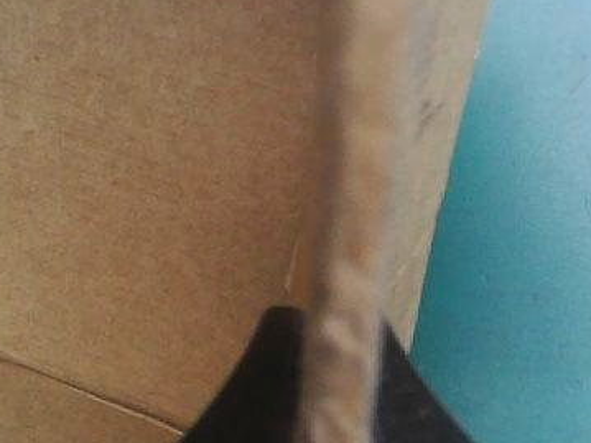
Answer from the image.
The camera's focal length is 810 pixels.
1. Pixel column 354, row 345 is how far from pixel column 547, row 318? Give it in centimetres. Format: JSON
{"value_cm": 22.2}
2. So how far is pixel column 361, row 397 from pixel column 563, row 200? Give it in centimetres. Format: JSON
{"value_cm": 23.6}
3. Which would the camera see as farther away: pixel column 519, row 125 or pixel column 354, row 345? Format: JSON
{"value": "pixel column 519, row 125"}
4. How distant is pixel column 502, row 86 from pixel column 519, row 125? Give it in centimetres. Format: JSON
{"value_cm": 1.7}
5. Please tell me the depth of pixel column 563, row 200 as seen from the camera. Give it in centimetres. Format: JSON
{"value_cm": 30.8}
